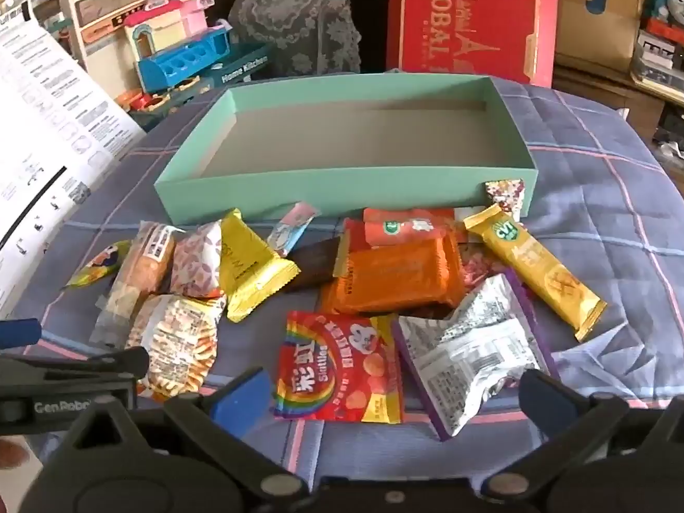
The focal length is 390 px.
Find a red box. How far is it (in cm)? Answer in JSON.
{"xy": [472, 3], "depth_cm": 61.7}
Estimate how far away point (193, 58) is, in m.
0.83
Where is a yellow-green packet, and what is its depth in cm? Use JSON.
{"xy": [507, 238], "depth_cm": 31.1}
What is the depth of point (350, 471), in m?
0.22
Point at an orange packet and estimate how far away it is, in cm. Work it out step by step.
Position in the image: (415, 273)
Edges: (334, 286), (461, 268)
Span in pixels = sqrt((461 - 334)**2 + (286 - 268)**2) = 128 px
Real span ~ 9.8 cm
Depth = focal length * real span / span in pixels = 390 * 9.8 / 128 = 29.9 cm
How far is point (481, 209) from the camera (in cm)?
35.7
